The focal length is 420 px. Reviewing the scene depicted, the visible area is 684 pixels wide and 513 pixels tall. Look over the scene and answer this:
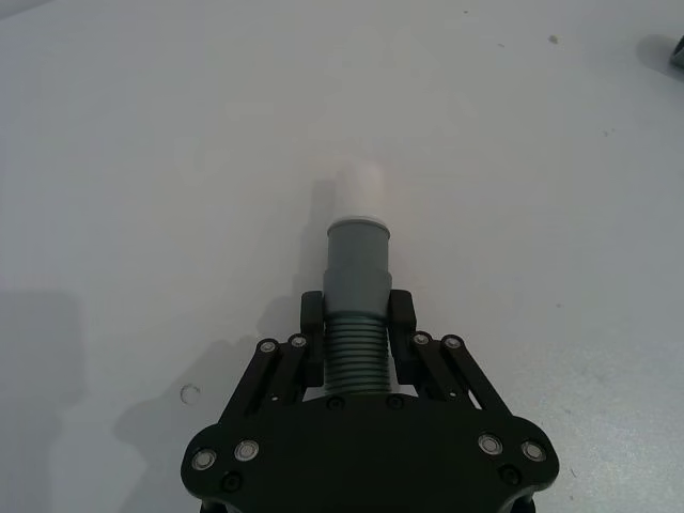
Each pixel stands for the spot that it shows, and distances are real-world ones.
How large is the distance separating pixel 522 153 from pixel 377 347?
0.125 metres

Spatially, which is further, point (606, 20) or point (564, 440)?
point (606, 20)

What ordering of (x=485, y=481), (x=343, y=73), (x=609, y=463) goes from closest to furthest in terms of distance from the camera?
(x=485, y=481) < (x=609, y=463) < (x=343, y=73)

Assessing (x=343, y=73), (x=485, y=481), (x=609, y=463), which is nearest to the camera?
(x=485, y=481)

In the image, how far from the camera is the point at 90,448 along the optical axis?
0.163 metres

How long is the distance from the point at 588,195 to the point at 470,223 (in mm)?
61

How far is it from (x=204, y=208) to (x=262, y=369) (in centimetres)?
9.4

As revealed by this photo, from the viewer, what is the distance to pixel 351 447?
0.105 m

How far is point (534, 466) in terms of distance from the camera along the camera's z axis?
0.099 m

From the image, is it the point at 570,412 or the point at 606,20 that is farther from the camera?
the point at 606,20

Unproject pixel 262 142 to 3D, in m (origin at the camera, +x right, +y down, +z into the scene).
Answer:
(-0.040, -0.059, 0.214)

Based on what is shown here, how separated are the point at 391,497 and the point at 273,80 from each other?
0.673 feet

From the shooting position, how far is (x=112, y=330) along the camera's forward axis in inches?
7.04

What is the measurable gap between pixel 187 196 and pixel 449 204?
125 millimetres

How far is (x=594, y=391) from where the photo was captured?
0.552ft

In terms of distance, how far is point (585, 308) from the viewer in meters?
0.180

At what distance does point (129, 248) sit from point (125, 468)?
0.092 meters

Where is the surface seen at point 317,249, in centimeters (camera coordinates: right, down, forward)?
(-1.1, -0.4, 19.7)

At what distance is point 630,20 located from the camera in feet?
0.793

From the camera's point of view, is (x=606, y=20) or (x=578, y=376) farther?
(x=606, y=20)

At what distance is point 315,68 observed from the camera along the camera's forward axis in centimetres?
22.6

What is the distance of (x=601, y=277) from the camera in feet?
0.609

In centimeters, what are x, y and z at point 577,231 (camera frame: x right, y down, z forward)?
(10.9, -1.2, 19.2)
